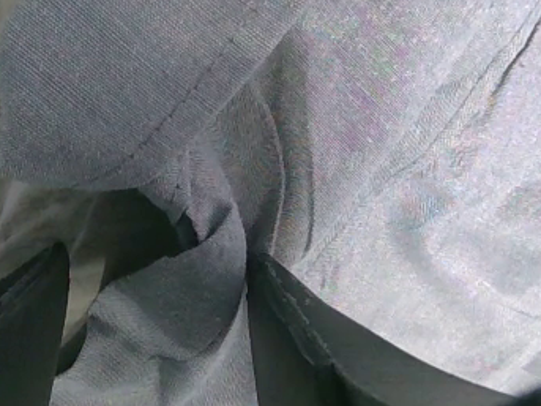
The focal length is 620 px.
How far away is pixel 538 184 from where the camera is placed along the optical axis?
22.3 cm

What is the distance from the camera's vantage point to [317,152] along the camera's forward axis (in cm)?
15.1

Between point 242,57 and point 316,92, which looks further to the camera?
point 316,92

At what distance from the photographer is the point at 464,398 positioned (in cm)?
4.2

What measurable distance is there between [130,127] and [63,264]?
51 millimetres

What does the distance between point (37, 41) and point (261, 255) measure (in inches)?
2.89

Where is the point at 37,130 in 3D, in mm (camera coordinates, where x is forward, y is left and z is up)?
(102, 40, 13)

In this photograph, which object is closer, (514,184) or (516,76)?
(516,76)

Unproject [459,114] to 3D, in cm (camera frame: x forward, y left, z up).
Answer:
(18.8, -5.4, 2.6)

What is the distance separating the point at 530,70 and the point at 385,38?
7.2cm

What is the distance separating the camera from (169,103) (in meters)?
0.106

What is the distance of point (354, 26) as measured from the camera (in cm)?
13.7

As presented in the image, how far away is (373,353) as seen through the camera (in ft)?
0.294

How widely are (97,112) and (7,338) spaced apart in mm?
41

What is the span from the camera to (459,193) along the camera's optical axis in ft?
0.676

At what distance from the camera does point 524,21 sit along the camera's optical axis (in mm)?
181

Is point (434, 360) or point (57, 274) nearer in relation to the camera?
point (57, 274)

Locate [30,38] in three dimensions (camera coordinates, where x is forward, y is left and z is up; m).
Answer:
(0.096, 0.039, 0.027)

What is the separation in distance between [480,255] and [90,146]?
16.0 cm

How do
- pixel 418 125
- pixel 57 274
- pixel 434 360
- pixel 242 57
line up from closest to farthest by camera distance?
pixel 242 57 → pixel 57 274 → pixel 418 125 → pixel 434 360

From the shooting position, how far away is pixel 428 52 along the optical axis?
0.485ft

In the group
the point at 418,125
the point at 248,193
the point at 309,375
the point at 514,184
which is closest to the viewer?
the point at 309,375

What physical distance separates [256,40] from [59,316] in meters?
0.078
